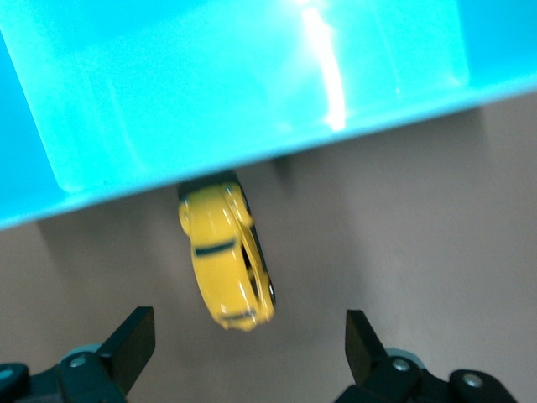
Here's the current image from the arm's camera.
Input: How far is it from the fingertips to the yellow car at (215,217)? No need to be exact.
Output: Around 8 cm.
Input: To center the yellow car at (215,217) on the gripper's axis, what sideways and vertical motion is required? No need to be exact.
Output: Left: 3 cm, up: 5 cm.
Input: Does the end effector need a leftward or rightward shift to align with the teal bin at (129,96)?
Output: Left.
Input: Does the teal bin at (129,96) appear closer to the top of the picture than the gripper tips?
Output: Yes.
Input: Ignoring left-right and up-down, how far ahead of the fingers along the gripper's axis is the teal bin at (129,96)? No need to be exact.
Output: Around 8 cm.
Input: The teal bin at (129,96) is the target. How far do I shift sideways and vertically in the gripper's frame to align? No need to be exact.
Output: Left: 9 cm, up: 13 cm.
